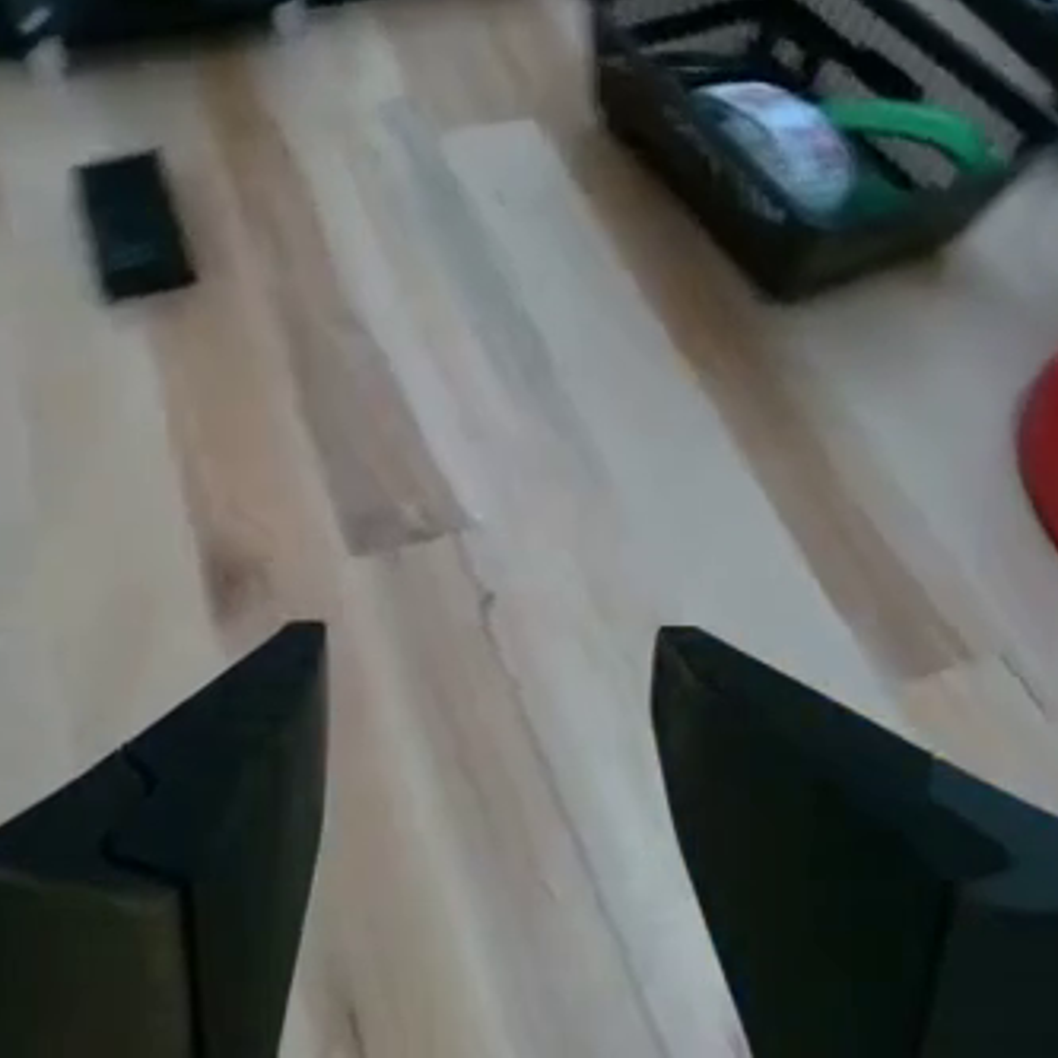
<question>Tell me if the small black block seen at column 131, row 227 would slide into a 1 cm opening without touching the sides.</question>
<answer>No</answer>
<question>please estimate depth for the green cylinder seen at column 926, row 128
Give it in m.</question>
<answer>0.359 m</answer>
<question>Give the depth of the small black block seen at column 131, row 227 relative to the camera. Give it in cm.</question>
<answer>37.0 cm</answer>
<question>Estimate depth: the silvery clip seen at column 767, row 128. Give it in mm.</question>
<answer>341 mm</answer>
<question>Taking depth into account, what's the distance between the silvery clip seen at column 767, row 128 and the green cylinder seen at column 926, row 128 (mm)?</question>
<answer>65 mm</answer>
